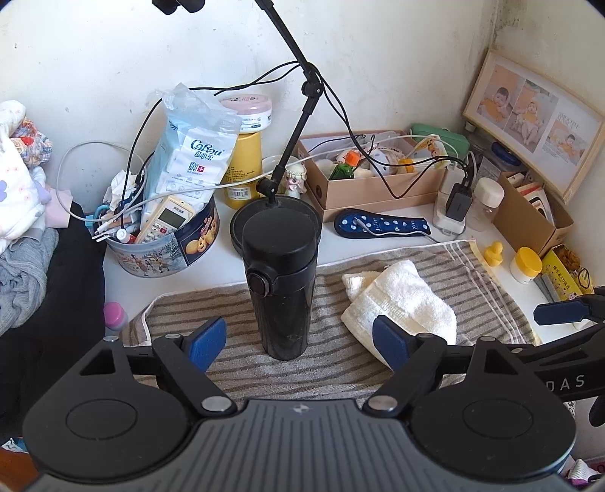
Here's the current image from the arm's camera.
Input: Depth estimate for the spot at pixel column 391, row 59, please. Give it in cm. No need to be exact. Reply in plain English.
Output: The distance from the camera to the spot at pixel column 391, row 59 is 49 centimeters.
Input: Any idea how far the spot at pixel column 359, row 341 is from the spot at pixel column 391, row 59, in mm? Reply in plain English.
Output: Between the spot at pixel column 359, row 341 and the spot at pixel column 391, row 59, the distance is 572 millimeters.
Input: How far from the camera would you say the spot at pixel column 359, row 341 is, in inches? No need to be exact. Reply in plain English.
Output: From where the picture was taken, the spot at pixel column 359, row 341 is about 15 inches away.
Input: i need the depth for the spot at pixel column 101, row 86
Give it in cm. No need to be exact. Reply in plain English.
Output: Looking through the camera, the spot at pixel column 101, row 86 is about 36 centimeters away.
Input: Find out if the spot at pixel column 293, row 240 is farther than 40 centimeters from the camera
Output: No
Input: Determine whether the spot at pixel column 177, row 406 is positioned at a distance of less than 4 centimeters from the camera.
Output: No
